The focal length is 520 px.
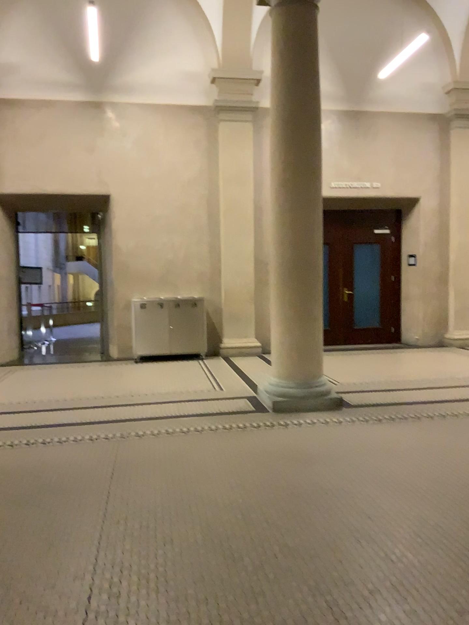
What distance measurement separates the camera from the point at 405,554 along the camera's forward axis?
245cm

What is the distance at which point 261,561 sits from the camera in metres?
2.39

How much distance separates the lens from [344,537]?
260 cm

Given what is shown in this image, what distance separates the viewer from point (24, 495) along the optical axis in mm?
3172

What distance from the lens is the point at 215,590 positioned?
2.18m

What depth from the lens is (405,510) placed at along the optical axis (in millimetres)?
2908

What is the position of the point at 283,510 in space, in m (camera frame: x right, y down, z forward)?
(0.28, 1.14, 2.91)

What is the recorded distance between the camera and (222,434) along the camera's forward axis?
14.4 ft

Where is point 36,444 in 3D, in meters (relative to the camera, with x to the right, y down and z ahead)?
(-1.59, 1.12, 4.20)

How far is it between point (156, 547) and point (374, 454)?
1.91 metres

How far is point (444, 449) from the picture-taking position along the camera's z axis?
393 centimetres

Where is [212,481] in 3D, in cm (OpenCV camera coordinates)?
(-13, 113, 335)

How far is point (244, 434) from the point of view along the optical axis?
4.37 m

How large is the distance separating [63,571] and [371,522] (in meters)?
1.55

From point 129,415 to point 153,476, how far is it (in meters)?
1.61
